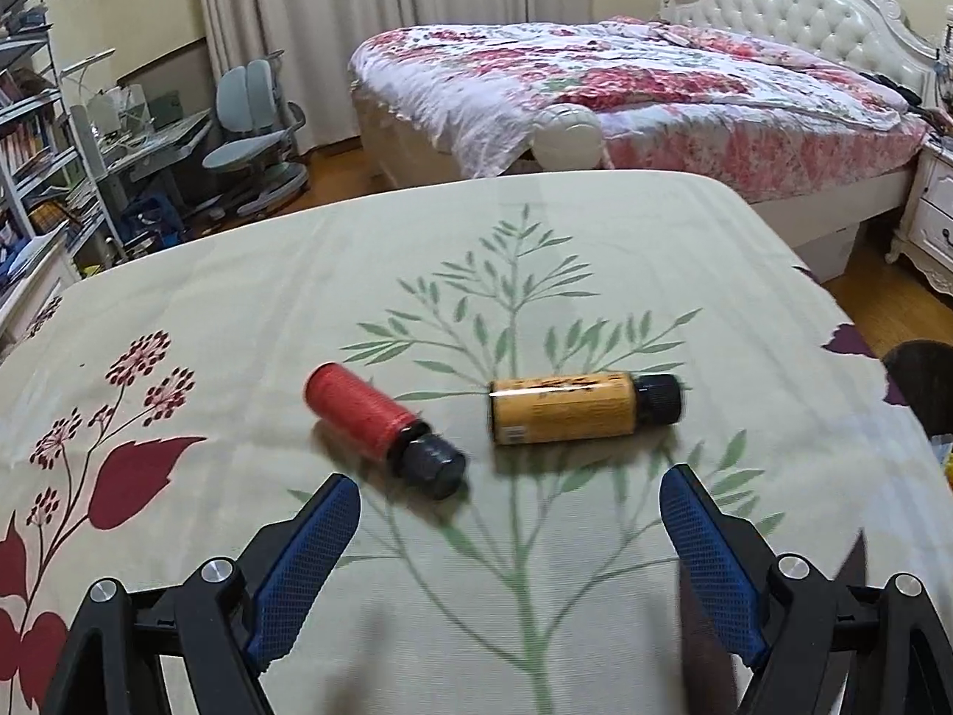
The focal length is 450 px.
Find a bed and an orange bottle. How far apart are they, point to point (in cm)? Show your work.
Bed: at (612, 91), depth ≈ 57.6 cm
Orange bottle: at (575, 408), depth ≈ 15.4 cm
Difference across the image ≈ 43.5 cm
Depth difference = 57.6 - 15.4 = 42.2 cm
Total distance = √(difference across the image² + depth difference²) = √(43.5² + 42.2²) = 60.6 cm
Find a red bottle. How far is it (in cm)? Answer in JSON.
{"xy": [369, 419], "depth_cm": 15.5}
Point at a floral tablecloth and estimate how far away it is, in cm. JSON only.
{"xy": [207, 319], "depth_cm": 25.1}
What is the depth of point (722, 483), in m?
0.149
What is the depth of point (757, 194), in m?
0.775
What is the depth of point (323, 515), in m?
0.095
